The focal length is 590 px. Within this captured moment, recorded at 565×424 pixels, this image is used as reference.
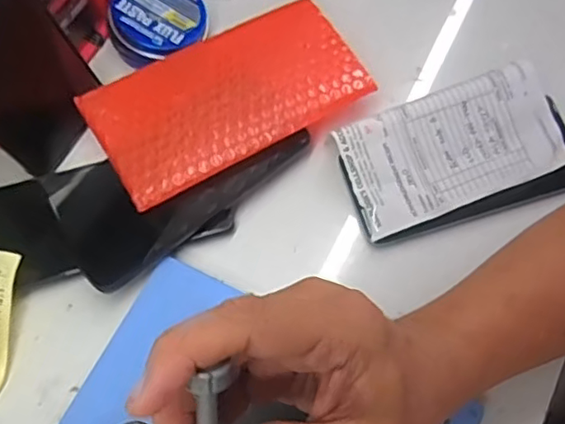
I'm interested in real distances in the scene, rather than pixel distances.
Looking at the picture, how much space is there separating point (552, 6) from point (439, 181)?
199 mm

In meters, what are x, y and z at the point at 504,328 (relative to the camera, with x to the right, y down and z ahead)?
(0.109, 0.057, 0.275)

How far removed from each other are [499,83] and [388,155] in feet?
0.31

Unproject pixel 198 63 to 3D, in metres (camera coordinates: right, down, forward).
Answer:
(-0.053, -0.095, 0.425)

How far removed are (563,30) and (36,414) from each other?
0.47m

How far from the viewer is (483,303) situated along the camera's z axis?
284mm

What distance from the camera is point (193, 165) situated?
0.39 meters

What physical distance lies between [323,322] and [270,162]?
0.20m

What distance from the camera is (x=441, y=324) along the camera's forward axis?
0.900ft

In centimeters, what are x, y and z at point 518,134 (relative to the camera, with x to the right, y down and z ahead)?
(16.2, -5.2, 39.9)

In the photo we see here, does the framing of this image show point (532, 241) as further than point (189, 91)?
No

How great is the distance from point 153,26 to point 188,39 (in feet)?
0.08

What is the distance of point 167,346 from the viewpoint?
0.644 feet

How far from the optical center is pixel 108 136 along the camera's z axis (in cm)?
40.2

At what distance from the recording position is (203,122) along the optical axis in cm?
40.1

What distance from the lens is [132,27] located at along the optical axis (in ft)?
1.45

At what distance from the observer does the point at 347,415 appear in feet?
0.74

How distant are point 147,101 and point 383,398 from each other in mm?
268

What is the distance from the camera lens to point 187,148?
15.51 inches
